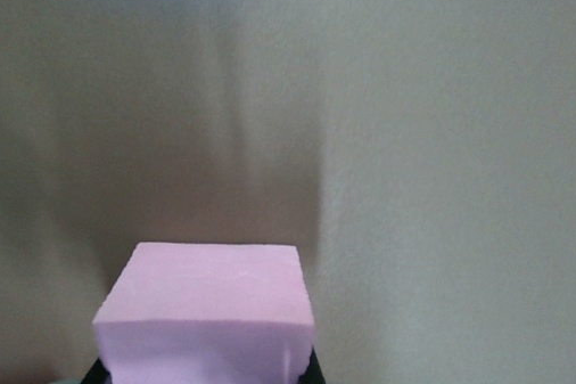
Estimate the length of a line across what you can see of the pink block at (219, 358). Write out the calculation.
Actual span: about 5.8 cm
Edge pixels: (103, 358), (307, 358)
Span in the image = 307 - 103 = 204 px
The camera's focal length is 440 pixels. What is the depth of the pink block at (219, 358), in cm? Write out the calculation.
Distance = focal length * actual span / span in the image = 440 * 5.8 / 204 = 12.5 cm
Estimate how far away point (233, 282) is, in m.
0.143
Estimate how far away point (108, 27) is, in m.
0.157
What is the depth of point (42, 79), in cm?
16.1
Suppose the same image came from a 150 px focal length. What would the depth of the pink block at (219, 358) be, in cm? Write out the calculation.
Distance = focal length * actual span / span in the image = 150 * 5.8 / 204 = 4.3 cm
